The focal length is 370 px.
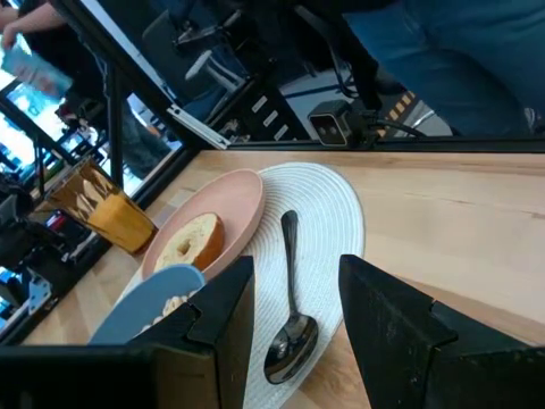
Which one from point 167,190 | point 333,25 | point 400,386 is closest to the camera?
point 400,386

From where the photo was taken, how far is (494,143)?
316mm

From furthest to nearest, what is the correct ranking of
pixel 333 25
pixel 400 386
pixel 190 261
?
pixel 333 25 → pixel 190 261 → pixel 400 386

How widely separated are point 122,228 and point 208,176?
188 mm

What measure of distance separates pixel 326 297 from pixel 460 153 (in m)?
0.177

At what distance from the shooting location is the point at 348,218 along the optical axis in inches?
14.18

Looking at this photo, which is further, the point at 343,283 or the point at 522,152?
the point at 522,152

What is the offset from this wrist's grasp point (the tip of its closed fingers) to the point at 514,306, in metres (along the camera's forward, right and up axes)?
(0.112, 0.138, -0.041)

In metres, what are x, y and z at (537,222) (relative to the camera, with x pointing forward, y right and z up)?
(0.249, 0.177, -0.012)

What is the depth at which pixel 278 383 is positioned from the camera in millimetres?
270

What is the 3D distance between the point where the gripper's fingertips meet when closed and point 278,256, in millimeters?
277

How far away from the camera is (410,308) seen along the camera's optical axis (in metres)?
0.071

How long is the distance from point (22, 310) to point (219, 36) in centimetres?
71.6

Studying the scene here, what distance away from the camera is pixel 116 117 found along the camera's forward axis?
73.1 centimetres

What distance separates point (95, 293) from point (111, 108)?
14.33 inches

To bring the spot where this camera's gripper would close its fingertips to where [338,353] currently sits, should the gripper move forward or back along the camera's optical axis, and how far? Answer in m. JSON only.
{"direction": "forward", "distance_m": 0.157}

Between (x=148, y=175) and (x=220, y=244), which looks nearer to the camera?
(x=220, y=244)

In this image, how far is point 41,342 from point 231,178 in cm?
42.5

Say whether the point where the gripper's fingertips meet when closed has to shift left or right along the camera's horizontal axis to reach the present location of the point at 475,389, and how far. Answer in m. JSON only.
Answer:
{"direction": "right", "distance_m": 0.020}

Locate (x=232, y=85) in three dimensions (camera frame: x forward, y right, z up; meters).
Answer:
(0.930, -0.103, 0.299)

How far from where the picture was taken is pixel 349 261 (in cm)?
9.9

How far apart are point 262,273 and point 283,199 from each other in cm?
11.9

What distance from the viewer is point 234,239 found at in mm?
445

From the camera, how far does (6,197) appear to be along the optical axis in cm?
61.6

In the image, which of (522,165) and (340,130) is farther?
(340,130)

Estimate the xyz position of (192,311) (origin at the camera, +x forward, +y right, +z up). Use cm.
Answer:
(6.9, -1.5, -2.0)

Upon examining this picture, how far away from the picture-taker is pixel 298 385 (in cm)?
26.6
